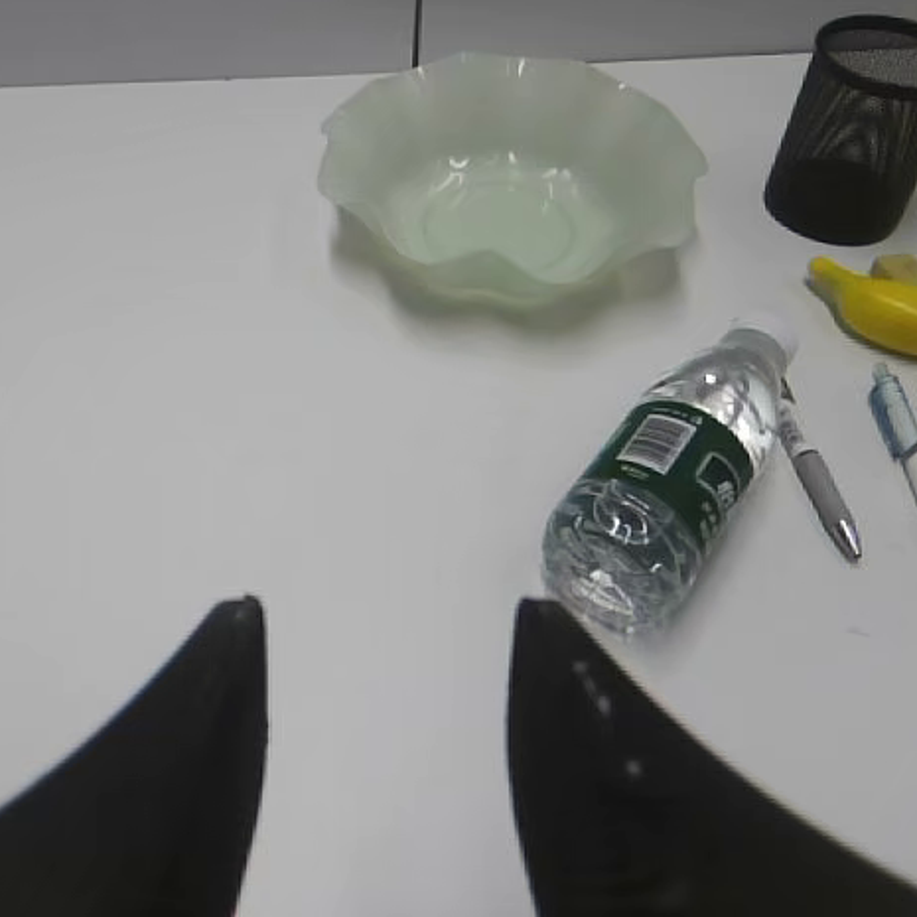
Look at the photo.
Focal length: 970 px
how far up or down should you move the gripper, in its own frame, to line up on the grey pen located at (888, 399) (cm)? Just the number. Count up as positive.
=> -9
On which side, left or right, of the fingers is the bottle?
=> right
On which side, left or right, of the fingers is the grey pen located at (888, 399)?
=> right
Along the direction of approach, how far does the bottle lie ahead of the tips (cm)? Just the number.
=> 22
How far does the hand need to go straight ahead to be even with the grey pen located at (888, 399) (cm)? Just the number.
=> 34
